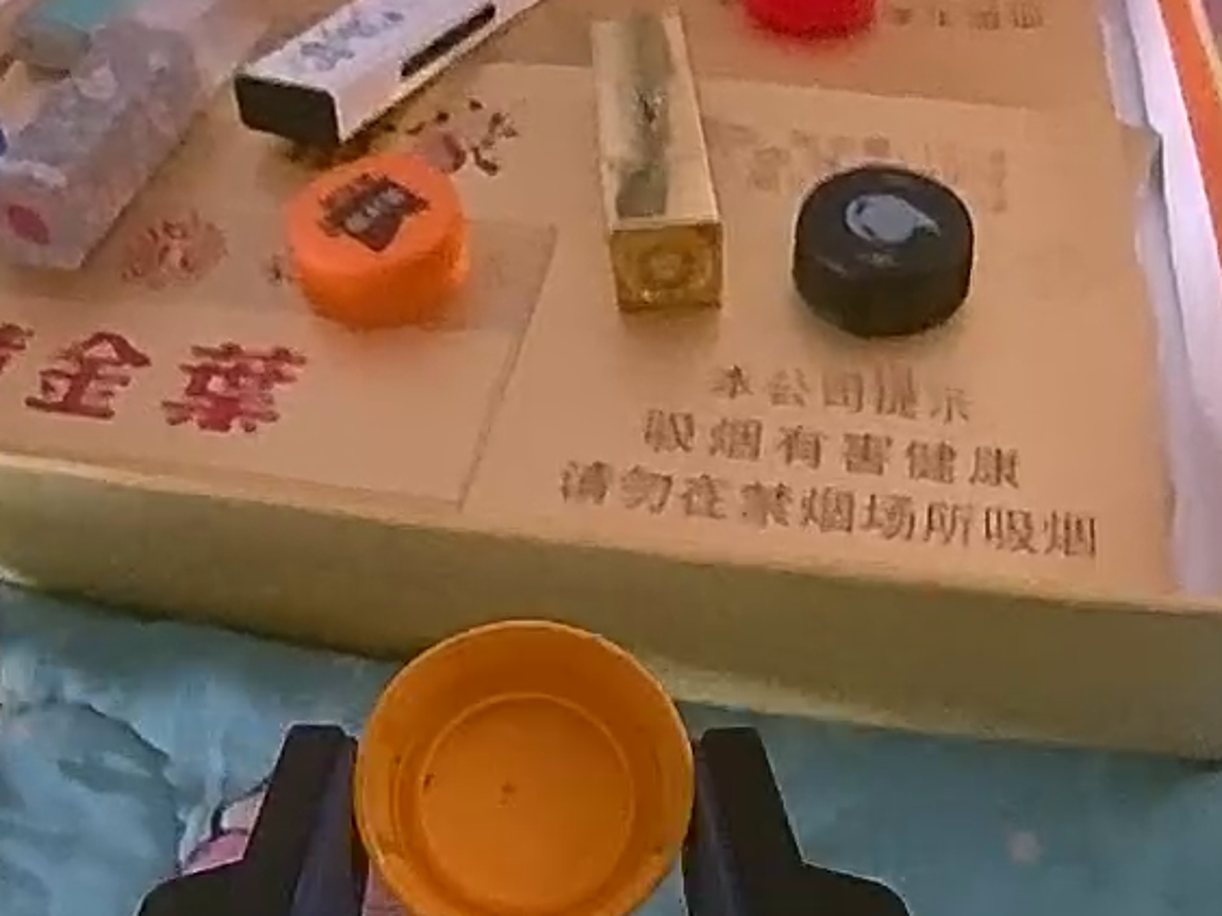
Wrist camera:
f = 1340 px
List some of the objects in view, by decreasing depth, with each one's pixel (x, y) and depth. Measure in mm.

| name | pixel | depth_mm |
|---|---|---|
| black bottle cap | [880, 250] | 206 |
| gold rectangular block | [663, 215] | 206 |

